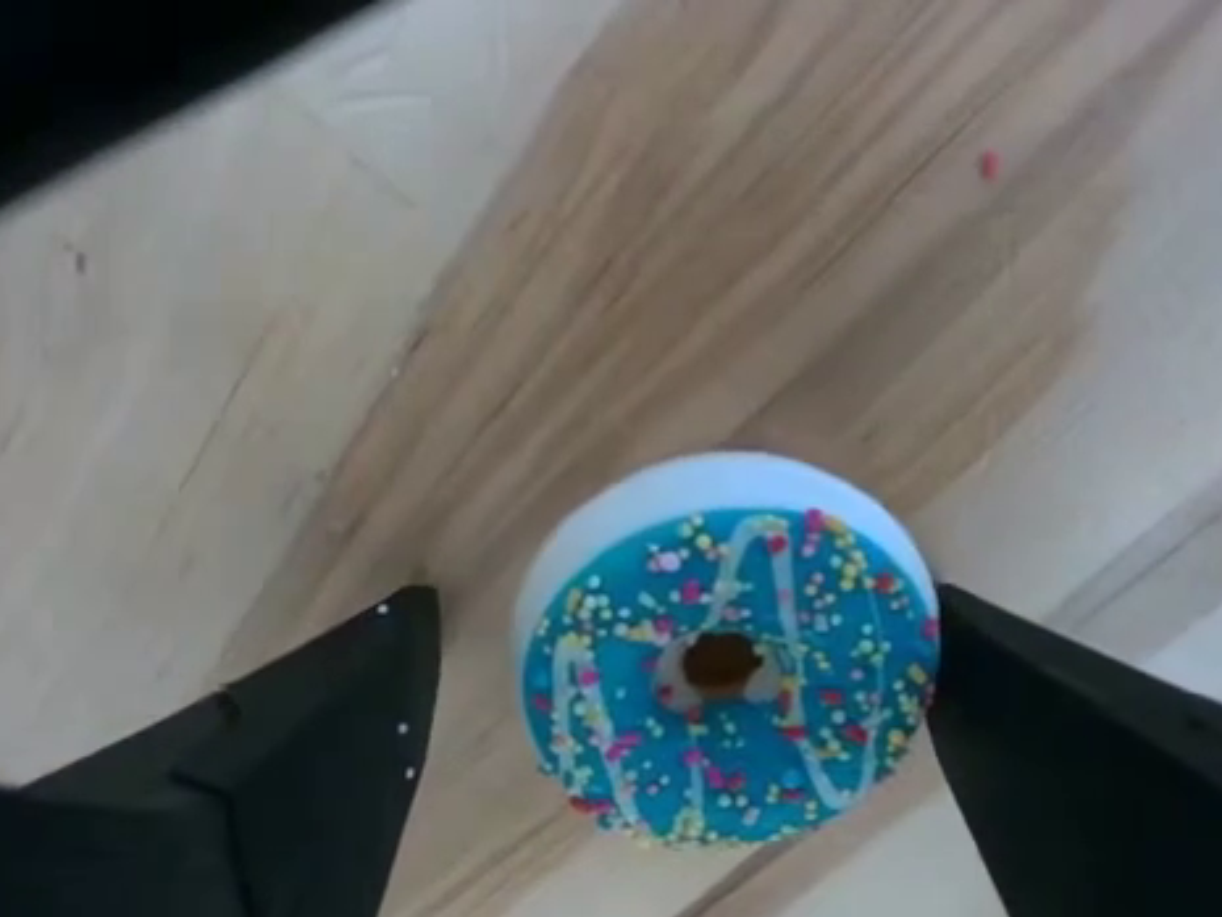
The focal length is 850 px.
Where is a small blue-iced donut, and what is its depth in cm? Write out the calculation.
Position in the image: (724, 626)
Edge pixels: (516, 648), (936, 648)
Span in the image = 936 - 516 = 420 px
Actual span ~ 4.5 cm
Distance from the camera = focal length * actual span / span in the image = 850 * 4.5 / 420 = 9.1 cm
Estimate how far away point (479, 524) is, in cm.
10.4
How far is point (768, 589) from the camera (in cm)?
8.7
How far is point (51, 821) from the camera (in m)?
0.042
